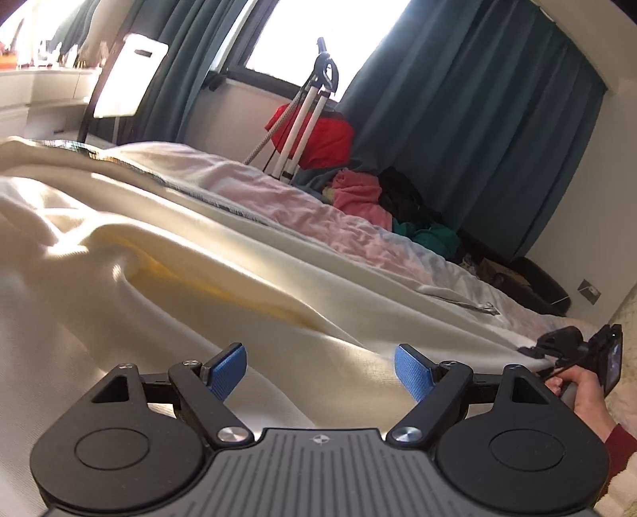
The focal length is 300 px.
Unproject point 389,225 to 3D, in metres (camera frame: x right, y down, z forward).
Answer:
(0.303, -0.241, 1.314)

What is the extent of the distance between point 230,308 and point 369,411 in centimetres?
13.7

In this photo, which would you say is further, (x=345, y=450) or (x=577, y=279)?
(x=577, y=279)

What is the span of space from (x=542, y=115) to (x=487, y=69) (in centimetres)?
51.3

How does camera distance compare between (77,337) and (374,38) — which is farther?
(374,38)

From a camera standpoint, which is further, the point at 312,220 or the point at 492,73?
the point at 492,73

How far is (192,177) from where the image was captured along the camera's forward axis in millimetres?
433

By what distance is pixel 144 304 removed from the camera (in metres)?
0.17

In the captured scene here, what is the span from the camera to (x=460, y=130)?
1.47 m

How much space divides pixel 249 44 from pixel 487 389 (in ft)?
6.50

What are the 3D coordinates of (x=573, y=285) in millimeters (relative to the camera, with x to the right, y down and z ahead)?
(1563, 45, 1358)

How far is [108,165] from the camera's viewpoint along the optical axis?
27.1 centimetres

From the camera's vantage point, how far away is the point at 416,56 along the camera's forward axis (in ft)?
4.03

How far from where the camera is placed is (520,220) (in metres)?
1.73

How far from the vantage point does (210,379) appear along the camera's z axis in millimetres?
100

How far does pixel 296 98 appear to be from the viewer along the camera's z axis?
1.04 m

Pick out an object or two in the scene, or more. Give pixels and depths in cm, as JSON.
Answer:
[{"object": "white-legged stand", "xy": [307, 107], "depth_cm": 98.9}, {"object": "cream-white knit garment", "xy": [199, 271], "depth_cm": 22.3}, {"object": "chair", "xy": [127, 76], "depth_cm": 78.8}]

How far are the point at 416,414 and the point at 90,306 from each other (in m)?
0.20
